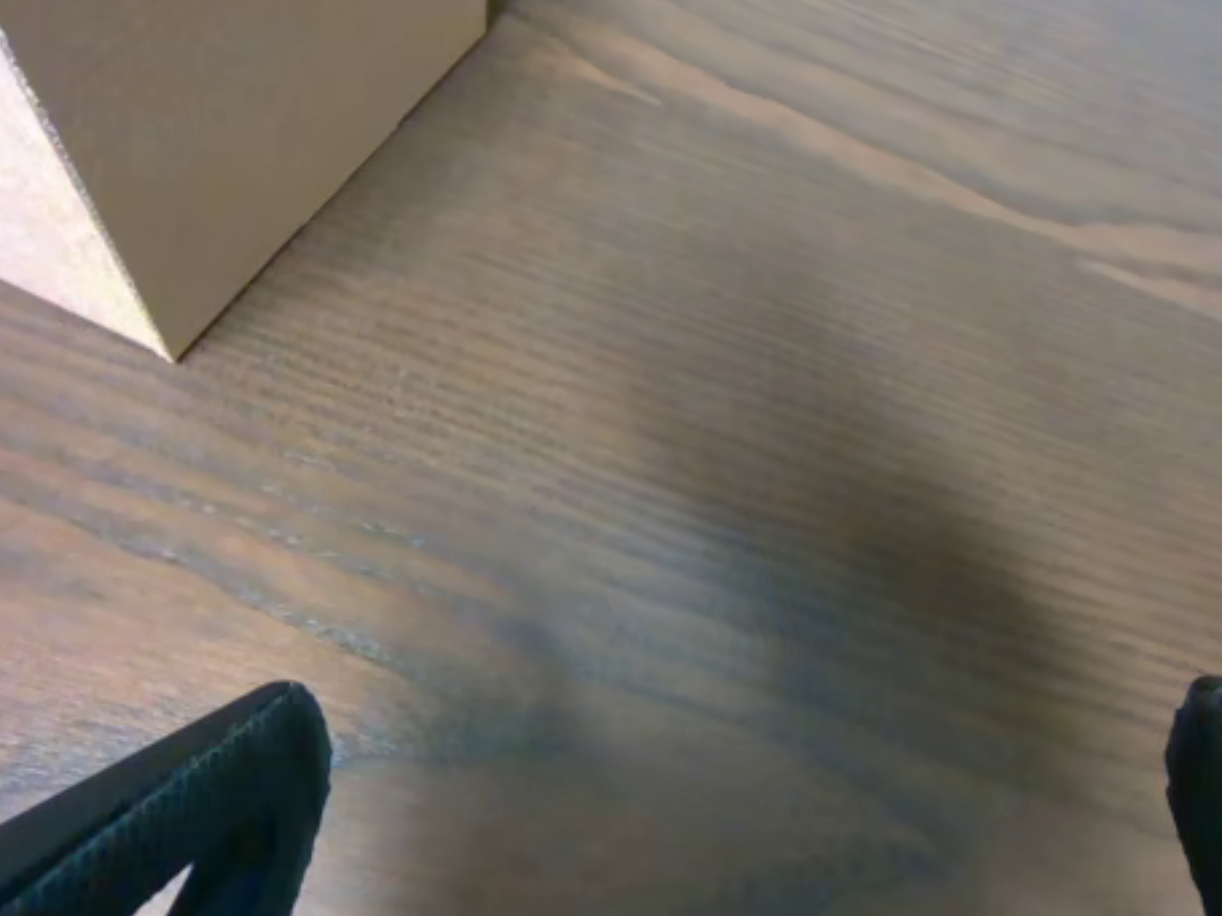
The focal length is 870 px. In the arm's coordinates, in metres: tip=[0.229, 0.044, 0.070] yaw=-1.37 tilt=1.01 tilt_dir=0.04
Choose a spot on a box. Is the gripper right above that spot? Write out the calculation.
Box: at (146, 98)
Going straight down, the gripper lands at: (629, 841)
Gap right in the image ≈ -0.098 m
Gap up in the image ≈ 0.101 m
Image right, in the arm's axes = (cos(yaw), sin(yaw)) = (cos(-1.37), sin(-1.37)) = (0.199, -0.980)
Image up, in the arm's axes = (-sin(yaw), cos(yaw)) = (0.980, 0.199)
Move = gap right × image right + gap up × image up = -0.098 × (0.199, -0.980) + 0.101 × (0.980, 0.199) = (0.079, 0.116) m
Target = tip + move = (0.229, 0.044) + (0.079, 0.116) = (0.308, 0.160) m
Length of the move = √(0.079² + 0.116²) = 0.140 m
Lined up (within 0.02 m)? 0.140 ≥ 0.02, so no
